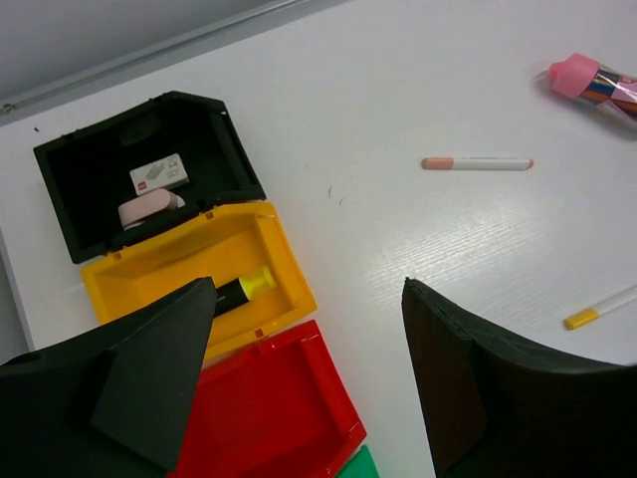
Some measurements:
### Compute the depth of the white box in camera coordinates.
41.5 cm

### the pink cap near (571,75) how wide
4.3 cm

### Report the depth value at the pink cap near (571,75).
42.7 cm

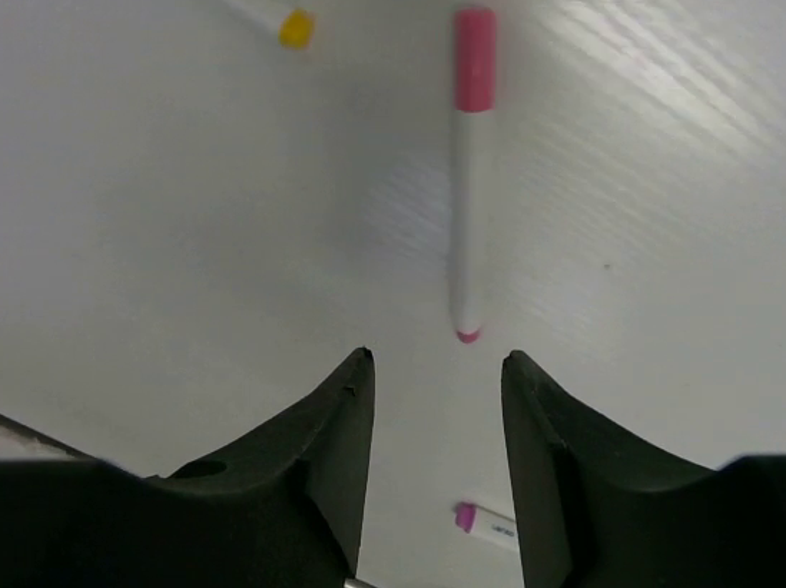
### Compute the depth of the pink-ended pen in camera coordinates.
17.5 cm

### the pink-ended pen how wide
1.4 cm

### Report the depth value at the yellow cap.
17.8 cm

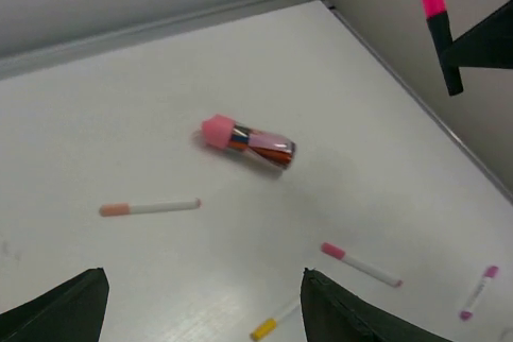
### Compute the depth of the pink cap near (218,129) in camera coordinates.
56.0 cm

